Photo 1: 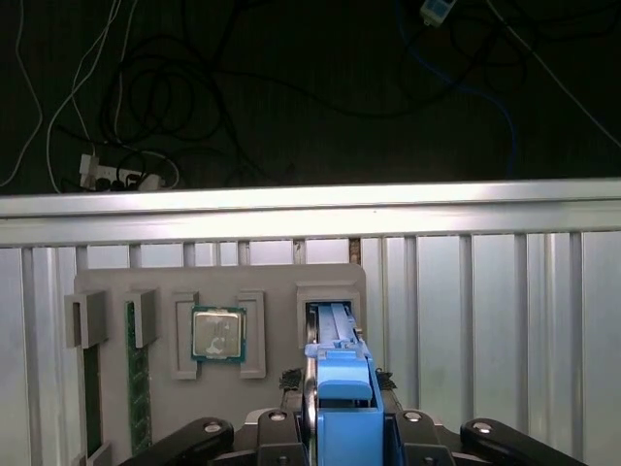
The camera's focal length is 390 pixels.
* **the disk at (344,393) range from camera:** 122 millimetres
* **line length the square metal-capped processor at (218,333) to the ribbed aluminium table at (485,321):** 188 millimetres
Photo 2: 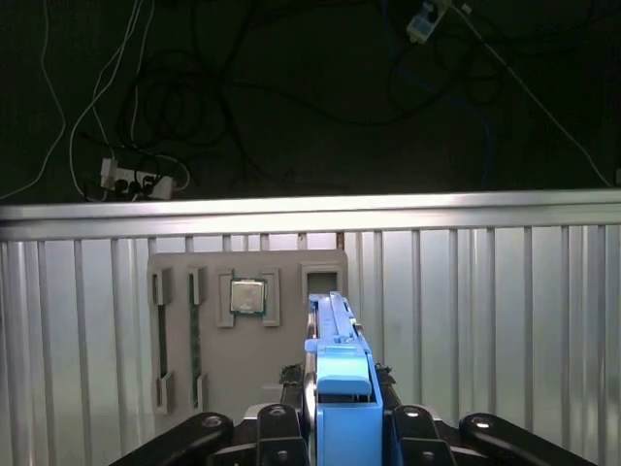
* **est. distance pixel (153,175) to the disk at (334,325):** 1193 millimetres
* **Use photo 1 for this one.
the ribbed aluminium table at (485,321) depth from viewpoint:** 274 millimetres
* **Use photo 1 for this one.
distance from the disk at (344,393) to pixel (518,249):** 208 millimetres
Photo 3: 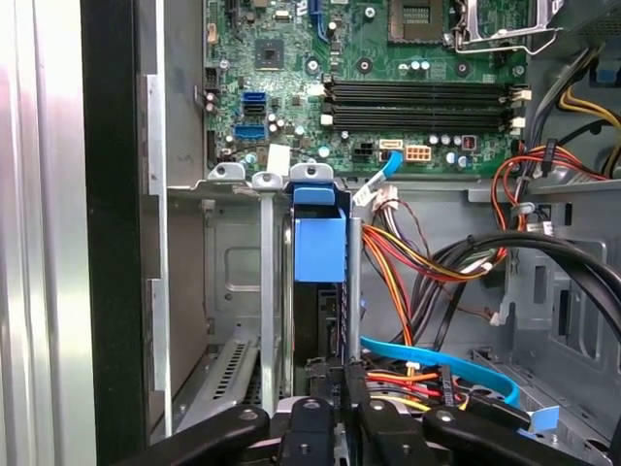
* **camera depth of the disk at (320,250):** 158 millimetres
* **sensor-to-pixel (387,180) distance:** 304 millimetres
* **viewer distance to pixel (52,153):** 307 millimetres
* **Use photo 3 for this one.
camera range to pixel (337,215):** 163 millimetres
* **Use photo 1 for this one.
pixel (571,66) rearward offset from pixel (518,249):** 794 millimetres
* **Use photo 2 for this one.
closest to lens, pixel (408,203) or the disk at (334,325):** the disk at (334,325)
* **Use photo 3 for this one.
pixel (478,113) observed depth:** 289 millimetres
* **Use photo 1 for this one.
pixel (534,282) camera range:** 273 millimetres
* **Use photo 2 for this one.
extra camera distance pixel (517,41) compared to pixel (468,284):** 784 millimetres
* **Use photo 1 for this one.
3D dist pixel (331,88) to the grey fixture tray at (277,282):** 927 millimetres
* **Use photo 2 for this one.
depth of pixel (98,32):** 1237 millimetres
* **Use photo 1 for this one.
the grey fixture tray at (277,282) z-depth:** 267 millimetres
